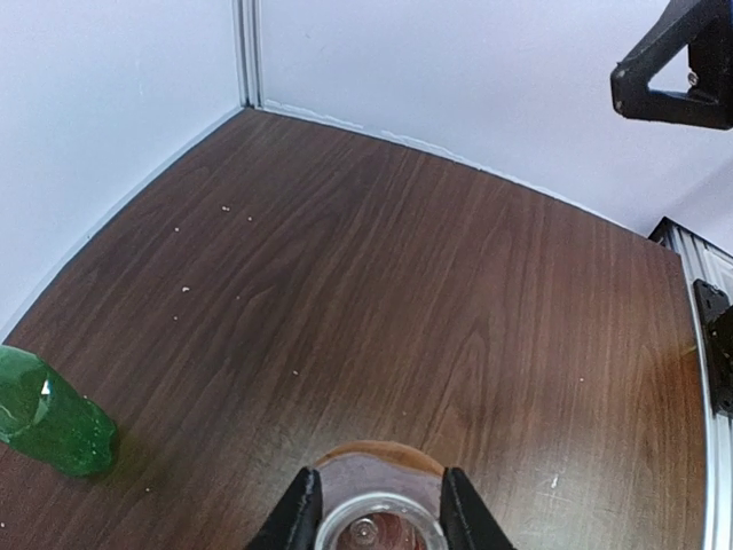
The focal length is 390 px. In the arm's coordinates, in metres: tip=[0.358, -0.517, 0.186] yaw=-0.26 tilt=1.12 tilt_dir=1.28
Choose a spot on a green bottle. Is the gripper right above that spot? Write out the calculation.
Green bottle: pixel (62, 434)
Spot straight below the gripper: (359, 529)
Gap right in the image ≈ -0.187 m
Gap up in the image ≈ 0.019 m
Image right, in the arm's axes = (cos(yaw), sin(yaw)) = (cos(-0.26), sin(-0.26)) = (0.966, -0.257)
Image up, in the arm's axes = (-sin(yaw), cos(yaw)) = (0.257, 0.966)
Move = gap right · image right + gap up · image up = -0.187 · (0.966, -0.257) + 0.019 · (0.257, 0.966) = (-0.176, 0.066) m
New position = tip + move = (0.358, -0.517) + (-0.176, 0.066) = (0.182, -0.451) m
Distance to move = √((-0.176)² + 0.066²) = 0.188 m
Lined up (within 0.02 m)? 0.188 ≥ 0.02, so no
